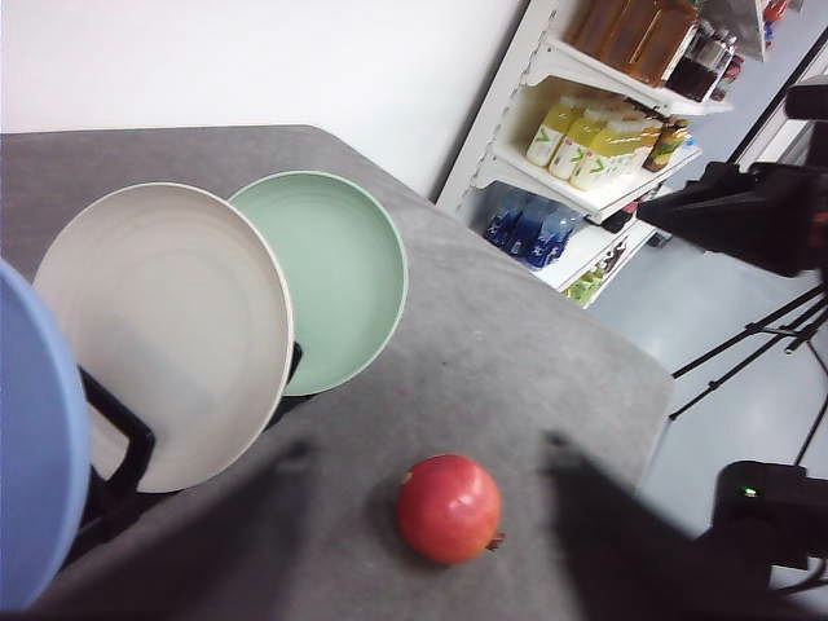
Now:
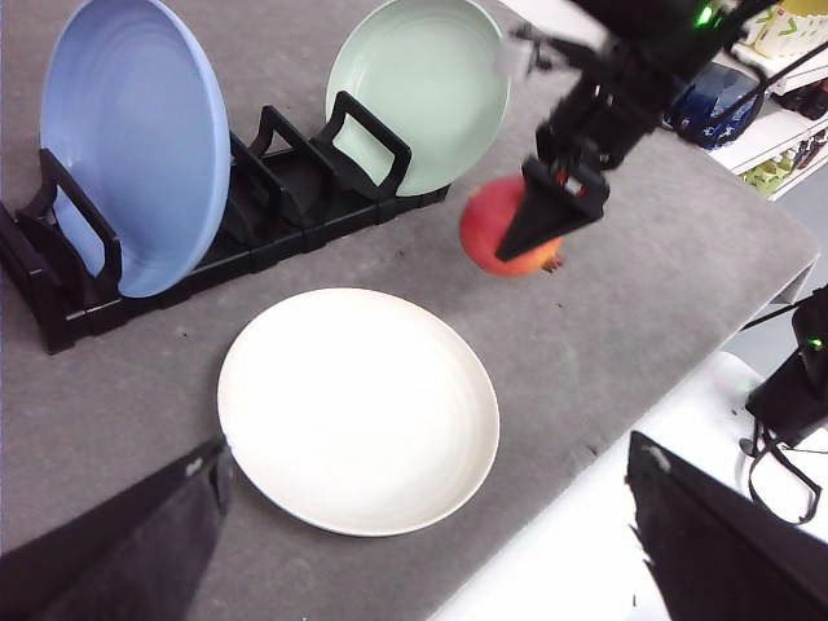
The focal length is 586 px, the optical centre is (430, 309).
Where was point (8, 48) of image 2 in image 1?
out of view
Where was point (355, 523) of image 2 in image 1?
out of view
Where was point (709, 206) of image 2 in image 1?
[579, 351]
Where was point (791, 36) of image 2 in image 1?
[599, 173]
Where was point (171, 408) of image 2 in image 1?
out of view
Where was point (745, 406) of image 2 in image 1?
hidden
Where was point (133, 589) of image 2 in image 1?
on the gripper
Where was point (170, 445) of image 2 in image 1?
out of view
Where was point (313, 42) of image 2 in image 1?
hidden
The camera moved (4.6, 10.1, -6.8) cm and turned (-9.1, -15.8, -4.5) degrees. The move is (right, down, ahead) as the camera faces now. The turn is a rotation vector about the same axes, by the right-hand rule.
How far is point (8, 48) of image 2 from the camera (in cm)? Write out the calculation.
Match in image 1: out of view, so can't triangulate
Depth ≈ 59.1 cm
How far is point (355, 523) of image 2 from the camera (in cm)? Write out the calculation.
Match in image 1: out of view, so can't triangulate
Depth ≈ 37.5 cm
